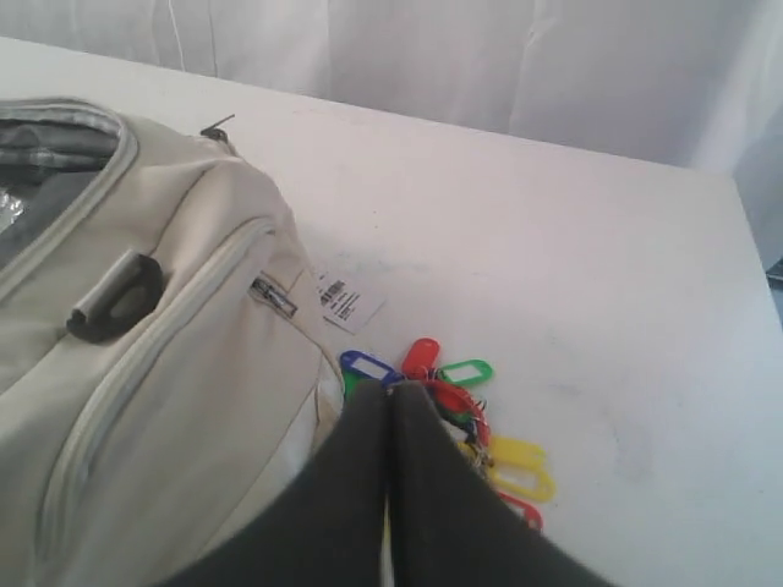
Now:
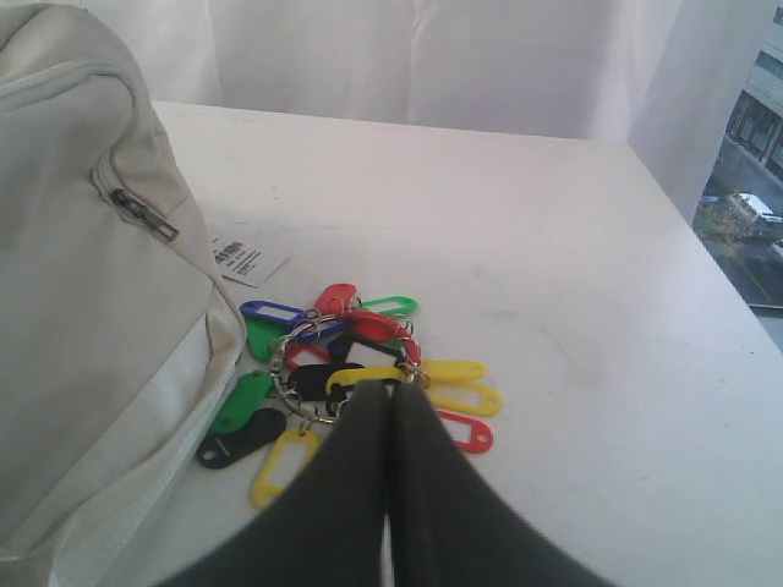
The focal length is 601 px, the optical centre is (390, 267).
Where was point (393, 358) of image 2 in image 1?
[464, 435]
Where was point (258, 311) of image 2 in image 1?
[354, 364]
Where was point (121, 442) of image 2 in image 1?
[251, 510]
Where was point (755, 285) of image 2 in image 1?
out of view
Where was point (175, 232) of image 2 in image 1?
[294, 309]
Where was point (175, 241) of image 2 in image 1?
[294, 316]
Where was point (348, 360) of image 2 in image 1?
hidden
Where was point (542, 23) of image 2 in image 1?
[663, 46]
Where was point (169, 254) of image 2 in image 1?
[289, 330]
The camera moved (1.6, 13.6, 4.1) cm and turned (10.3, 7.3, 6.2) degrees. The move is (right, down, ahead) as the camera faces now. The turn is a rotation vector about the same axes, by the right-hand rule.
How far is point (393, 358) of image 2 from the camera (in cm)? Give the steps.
Same point in image 1: (464, 435)
Lens distortion: small
Without the rotation = (464, 435) rotated by (-10.3, -7.3, -6.2) degrees = (414, 551)
Disparity in y = 551 - 358 = 193 px
Pixels from centre = 551 - 267 = 284 px
Depth = (focal length * move down - pixels from centre * move ahead) / disparity = (601 * 13.6 - 284 * 4.1) / 193 = (8173.6 - 1164.4) / 193 = 7009.2 / 193 = 36.3 cm
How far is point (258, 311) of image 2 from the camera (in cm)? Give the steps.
Same point in image 1: (354, 364)
Lens distortion: small
Without the rotation = (354, 364) rotated by (-10.3, -7.3, -6.2) degrees = (290, 490)
Disparity in y = 490 - 311 = 179 px
Pixels from centre = 490 - 267 = 223 px
Depth = (focal length * move down - pixels from centre * move ahead) / disparity = (601 * 13.6 - 223 * 4.1) / 179 = (8173.6 - 914.3) / 179 = 7259.3 / 179 = 40.6 cm
